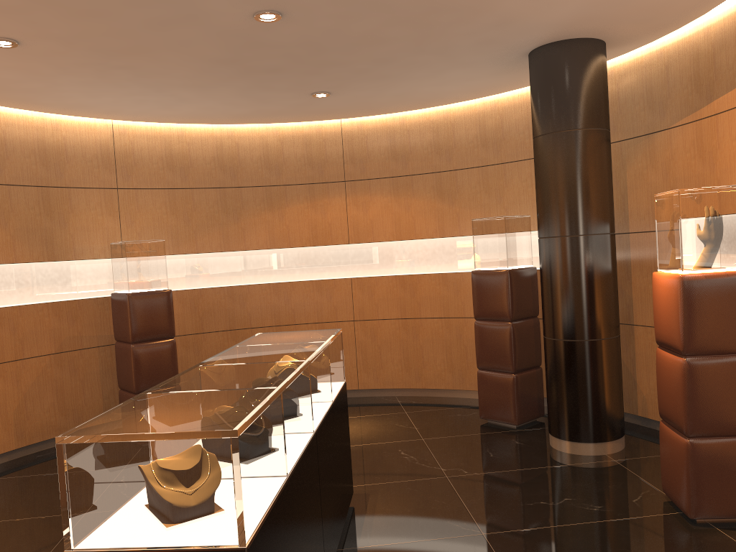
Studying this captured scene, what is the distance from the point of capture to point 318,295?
301 inches

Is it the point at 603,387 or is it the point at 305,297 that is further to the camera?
the point at 305,297

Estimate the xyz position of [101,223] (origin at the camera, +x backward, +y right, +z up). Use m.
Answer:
(-6.74, -2.82, 0.56)

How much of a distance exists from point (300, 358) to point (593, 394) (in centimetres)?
285

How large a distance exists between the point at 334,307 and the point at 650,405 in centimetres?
360

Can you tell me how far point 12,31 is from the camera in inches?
162

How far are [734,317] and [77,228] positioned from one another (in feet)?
19.4

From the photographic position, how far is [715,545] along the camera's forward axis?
353 cm

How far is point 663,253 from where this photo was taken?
4046mm

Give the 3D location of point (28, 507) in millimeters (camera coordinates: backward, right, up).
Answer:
(-4787, -2551, -1735)

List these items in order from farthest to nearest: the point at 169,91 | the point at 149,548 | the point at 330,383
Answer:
1. the point at 169,91
2. the point at 330,383
3. the point at 149,548

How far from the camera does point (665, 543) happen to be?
3595 millimetres

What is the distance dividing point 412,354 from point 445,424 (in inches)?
52.7

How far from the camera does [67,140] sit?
6.51 meters

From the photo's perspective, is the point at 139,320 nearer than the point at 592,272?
No

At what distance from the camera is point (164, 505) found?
6.62 ft

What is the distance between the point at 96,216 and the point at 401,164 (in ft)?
11.1

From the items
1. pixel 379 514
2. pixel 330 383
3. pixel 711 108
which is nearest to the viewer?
pixel 330 383

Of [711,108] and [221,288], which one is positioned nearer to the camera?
[711,108]

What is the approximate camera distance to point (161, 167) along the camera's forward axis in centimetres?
713

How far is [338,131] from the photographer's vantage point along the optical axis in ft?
24.8

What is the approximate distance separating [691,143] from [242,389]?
418 cm

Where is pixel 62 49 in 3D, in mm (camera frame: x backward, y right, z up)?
(-4490, -2154, 1597)
